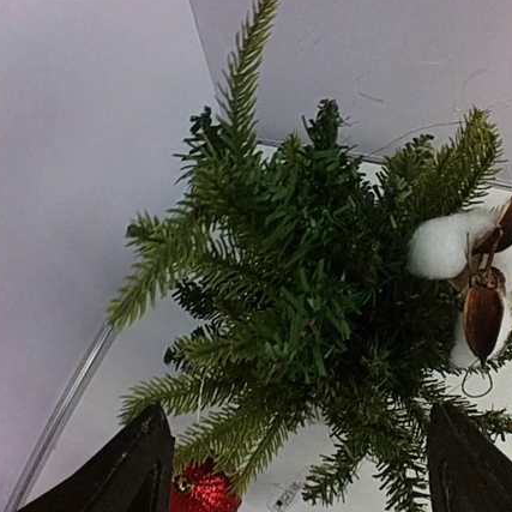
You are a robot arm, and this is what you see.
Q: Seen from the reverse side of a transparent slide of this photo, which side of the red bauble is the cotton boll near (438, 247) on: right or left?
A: Left
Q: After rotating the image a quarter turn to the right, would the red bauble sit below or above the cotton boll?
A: Above
